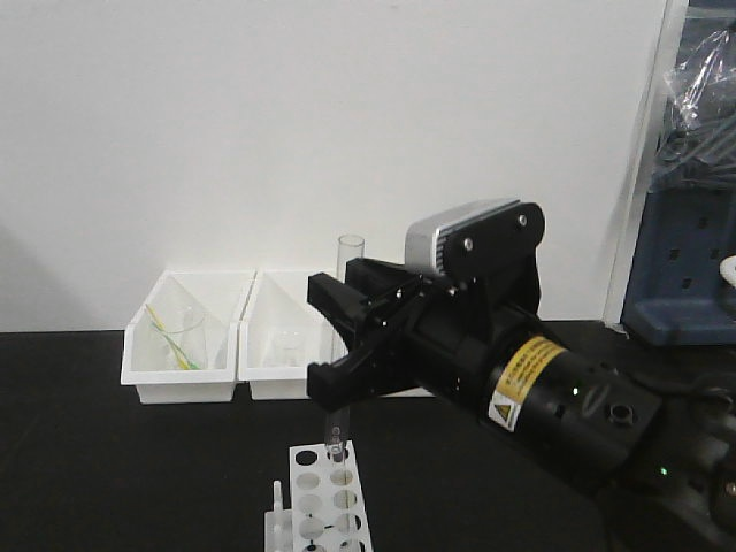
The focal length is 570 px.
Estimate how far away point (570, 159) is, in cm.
92.3
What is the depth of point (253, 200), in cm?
92.3
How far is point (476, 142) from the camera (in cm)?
89.9
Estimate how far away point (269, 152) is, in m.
0.89
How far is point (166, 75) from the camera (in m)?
0.85
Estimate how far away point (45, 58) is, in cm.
82.5
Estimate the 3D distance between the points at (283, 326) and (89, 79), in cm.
49.0
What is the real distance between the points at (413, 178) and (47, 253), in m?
0.62
